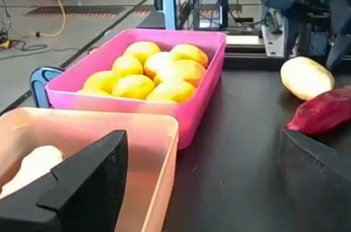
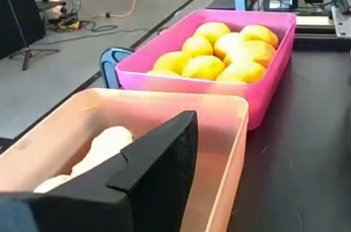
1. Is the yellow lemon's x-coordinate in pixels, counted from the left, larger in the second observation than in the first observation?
Yes.
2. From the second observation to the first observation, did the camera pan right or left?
Right.
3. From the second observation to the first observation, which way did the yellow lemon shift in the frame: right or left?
Left.
